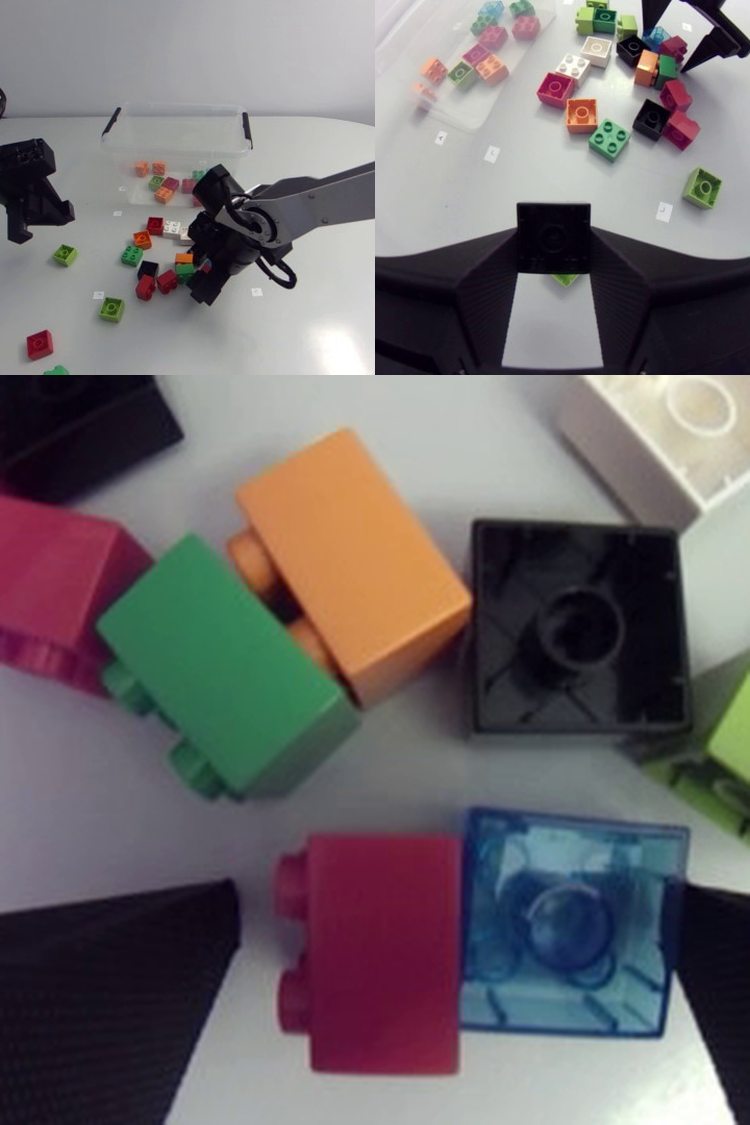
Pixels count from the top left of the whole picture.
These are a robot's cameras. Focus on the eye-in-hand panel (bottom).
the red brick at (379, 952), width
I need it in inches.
roughly 0.8 in
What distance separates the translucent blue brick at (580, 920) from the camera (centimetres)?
It's roughly 9.5 cm from the lens.
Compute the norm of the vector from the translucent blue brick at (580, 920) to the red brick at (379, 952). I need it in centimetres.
~2.8 cm
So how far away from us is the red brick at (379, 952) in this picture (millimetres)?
The depth is 86 mm.
